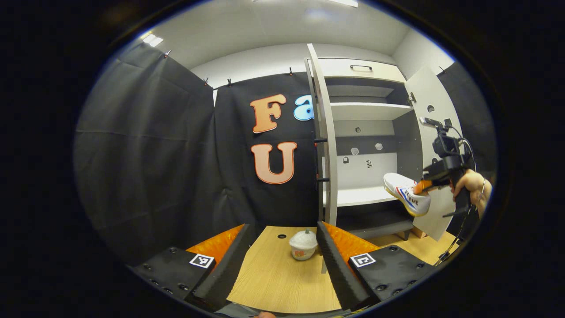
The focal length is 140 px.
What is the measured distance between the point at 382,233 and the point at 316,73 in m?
0.734

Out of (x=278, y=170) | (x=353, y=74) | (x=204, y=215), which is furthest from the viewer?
(x=278, y=170)

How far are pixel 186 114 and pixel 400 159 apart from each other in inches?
51.42

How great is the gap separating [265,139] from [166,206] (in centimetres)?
74.6

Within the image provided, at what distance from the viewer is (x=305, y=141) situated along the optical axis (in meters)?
0.883

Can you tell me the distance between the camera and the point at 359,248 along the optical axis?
0.077 meters

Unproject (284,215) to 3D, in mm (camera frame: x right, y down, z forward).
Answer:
(15, 426, 904)

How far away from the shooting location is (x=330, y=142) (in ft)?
0.878

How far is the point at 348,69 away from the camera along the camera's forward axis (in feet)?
1.614

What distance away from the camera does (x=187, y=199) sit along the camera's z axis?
23.29 inches

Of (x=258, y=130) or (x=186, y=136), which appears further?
(x=258, y=130)

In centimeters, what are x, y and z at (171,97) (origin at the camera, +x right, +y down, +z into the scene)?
(-63.1, -41.0, 54.9)

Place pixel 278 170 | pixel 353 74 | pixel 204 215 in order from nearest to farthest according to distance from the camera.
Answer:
1. pixel 353 74
2. pixel 204 215
3. pixel 278 170

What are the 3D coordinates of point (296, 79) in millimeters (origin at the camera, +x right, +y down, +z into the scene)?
(116, -734, 948)

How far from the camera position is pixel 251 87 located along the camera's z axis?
0.995m

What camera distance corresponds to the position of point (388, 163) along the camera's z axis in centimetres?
67.2

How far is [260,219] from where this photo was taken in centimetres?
93.5

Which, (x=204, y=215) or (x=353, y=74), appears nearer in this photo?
(x=353, y=74)

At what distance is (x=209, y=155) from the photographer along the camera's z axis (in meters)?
0.846

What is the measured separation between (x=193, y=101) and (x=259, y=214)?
1008mm

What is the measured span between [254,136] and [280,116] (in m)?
0.239

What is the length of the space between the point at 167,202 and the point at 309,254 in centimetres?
69.1
